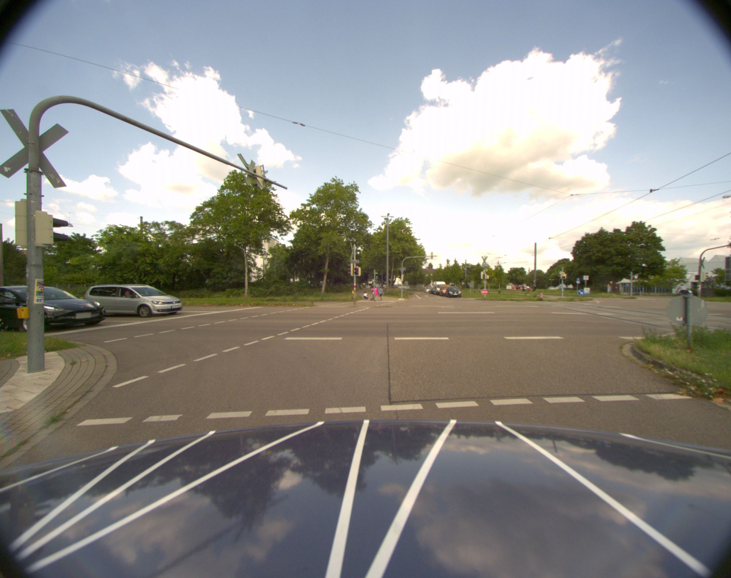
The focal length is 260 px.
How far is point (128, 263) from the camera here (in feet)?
92.8

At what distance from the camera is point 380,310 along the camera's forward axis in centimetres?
1619

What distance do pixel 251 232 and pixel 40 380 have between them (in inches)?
860

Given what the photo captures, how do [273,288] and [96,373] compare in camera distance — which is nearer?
[96,373]

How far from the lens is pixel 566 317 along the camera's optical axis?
12.2 m

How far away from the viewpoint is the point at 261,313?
15.1 meters

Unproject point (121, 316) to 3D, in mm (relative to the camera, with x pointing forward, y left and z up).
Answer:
(12564, 12002, -1193)

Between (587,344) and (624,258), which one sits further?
(624,258)

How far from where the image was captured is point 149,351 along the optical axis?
6.71m

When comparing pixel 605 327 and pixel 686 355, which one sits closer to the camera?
pixel 686 355

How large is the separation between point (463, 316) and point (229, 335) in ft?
34.1

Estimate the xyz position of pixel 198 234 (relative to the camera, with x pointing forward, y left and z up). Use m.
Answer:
(30.84, 20.19, 6.86)

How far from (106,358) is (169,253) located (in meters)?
33.8

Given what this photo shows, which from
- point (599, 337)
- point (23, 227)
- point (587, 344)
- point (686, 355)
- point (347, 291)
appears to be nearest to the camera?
point (23, 227)

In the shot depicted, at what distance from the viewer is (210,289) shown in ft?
116

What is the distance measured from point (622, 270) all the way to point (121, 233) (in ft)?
245

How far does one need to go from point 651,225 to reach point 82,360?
231 ft

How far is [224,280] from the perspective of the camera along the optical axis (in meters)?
31.4

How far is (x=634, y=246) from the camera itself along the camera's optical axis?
42841 millimetres

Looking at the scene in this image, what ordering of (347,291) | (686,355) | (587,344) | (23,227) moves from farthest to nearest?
(347,291), (587,344), (686,355), (23,227)

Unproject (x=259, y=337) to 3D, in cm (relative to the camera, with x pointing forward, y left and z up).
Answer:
(828, 345, -147)

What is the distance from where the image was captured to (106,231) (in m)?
30.5

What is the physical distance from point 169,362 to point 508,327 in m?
10.4
